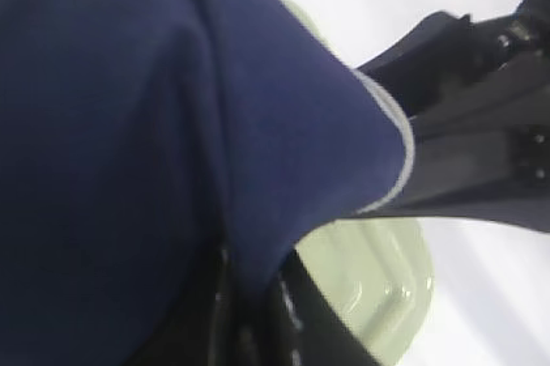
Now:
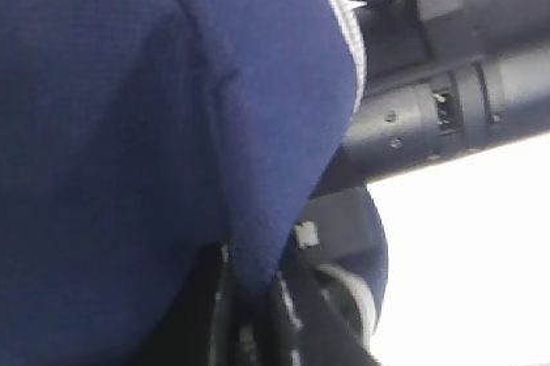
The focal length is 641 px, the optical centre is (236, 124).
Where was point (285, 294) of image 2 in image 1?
on the gripper
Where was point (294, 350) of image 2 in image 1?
on the gripper
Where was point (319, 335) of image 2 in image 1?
on the gripper
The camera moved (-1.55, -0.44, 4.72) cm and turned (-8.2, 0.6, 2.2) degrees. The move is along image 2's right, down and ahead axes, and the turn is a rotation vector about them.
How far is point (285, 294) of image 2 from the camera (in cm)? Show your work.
Match in image 1: it moves with the camera, so can't triangulate
Estimated depth ~ 9.6 cm
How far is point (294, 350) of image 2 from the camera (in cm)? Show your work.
Match in image 1: it moves with the camera, so can't triangulate
Estimated depth ~ 8.2 cm
